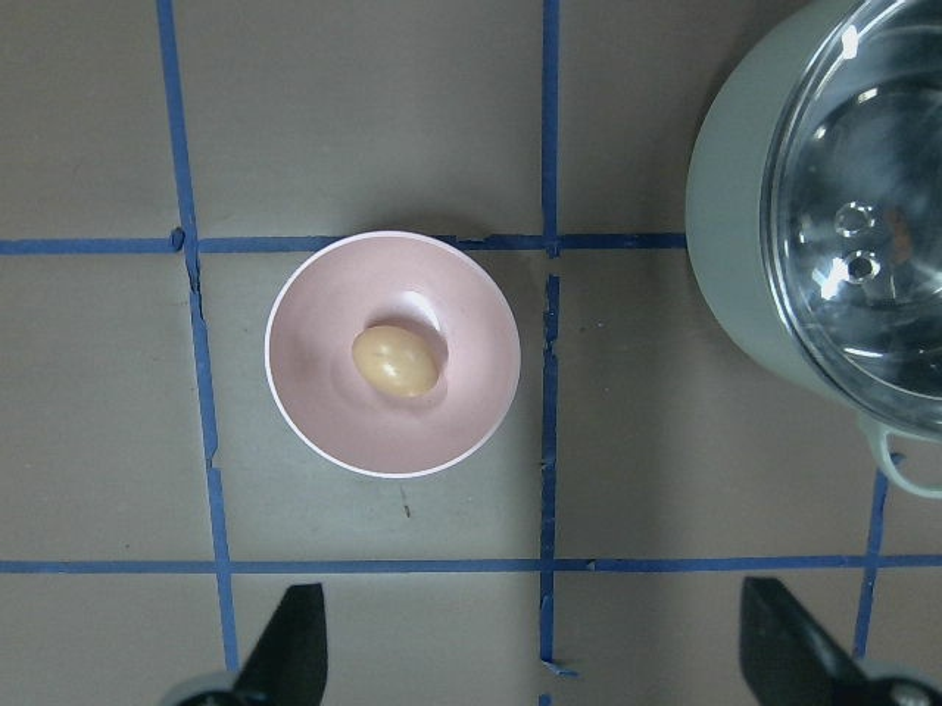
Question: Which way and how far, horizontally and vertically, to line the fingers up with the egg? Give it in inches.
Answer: left by 2.5 in and up by 1.0 in

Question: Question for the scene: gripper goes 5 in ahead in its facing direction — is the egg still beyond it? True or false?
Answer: true

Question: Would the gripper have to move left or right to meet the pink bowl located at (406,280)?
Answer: left

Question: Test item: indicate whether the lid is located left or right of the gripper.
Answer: right

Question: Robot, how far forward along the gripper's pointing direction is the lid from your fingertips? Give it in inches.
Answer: 9.9 in

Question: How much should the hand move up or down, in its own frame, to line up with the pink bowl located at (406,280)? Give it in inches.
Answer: up by 3.0 in

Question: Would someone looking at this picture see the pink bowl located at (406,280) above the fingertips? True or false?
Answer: true

